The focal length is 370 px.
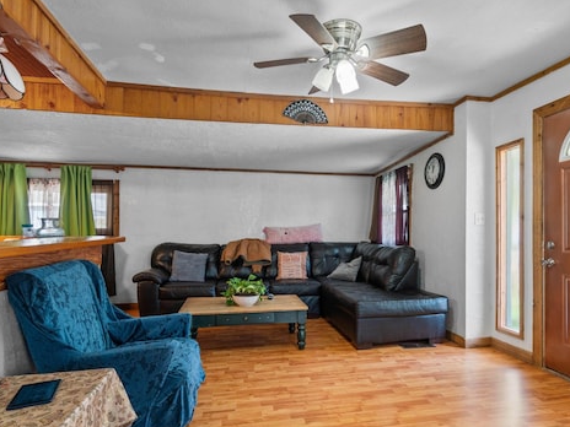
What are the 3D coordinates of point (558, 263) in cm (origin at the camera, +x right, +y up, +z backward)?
(203, -37, -259)

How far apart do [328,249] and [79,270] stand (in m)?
3.68

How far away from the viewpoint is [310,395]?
7.91ft

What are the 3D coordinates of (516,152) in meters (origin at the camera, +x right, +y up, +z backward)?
(2.05, 0.54, -3.17)

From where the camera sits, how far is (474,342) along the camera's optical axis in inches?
129

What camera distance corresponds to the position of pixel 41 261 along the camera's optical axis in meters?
2.12

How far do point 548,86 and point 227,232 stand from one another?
435cm

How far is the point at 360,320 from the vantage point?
131 inches

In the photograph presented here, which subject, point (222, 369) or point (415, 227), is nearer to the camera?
point (222, 369)

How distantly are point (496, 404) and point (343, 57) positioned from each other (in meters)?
2.34

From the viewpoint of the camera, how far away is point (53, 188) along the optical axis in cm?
545

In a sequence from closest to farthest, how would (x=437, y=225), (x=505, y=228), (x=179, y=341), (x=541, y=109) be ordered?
(x=179, y=341)
(x=541, y=109)
(x=505, y=228)
(x=437, y=225)

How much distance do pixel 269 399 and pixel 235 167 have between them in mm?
3785

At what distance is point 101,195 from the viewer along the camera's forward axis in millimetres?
5540

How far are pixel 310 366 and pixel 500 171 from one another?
2405 millimetres

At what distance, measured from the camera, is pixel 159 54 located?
2.74 m

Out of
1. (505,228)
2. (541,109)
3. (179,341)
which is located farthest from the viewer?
(505,228)

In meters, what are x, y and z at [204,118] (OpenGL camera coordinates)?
(-0.69, 0.82, -3.39)

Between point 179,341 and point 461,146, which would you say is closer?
point 179,341

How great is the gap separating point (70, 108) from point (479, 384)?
12.5 ft

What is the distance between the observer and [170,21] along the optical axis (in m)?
2.31

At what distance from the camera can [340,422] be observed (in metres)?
2.04

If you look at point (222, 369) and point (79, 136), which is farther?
point (79, 136)
